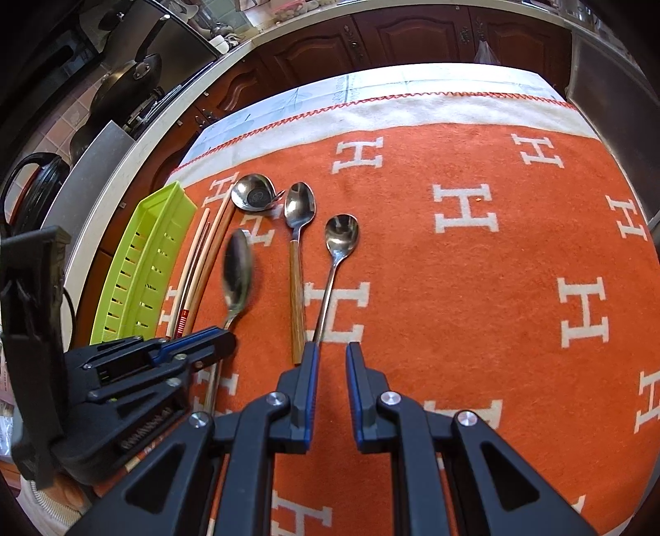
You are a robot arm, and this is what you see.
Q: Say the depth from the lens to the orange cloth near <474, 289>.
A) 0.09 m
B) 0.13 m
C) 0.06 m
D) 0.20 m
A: B)
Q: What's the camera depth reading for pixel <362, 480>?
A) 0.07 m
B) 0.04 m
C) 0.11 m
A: C)
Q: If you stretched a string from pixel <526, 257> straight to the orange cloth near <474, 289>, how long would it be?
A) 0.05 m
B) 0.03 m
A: A)
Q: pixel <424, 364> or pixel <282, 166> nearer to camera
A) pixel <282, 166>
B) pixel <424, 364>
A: B)
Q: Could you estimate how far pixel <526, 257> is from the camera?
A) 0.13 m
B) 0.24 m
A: A)
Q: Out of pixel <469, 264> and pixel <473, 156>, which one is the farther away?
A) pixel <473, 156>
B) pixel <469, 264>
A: A)
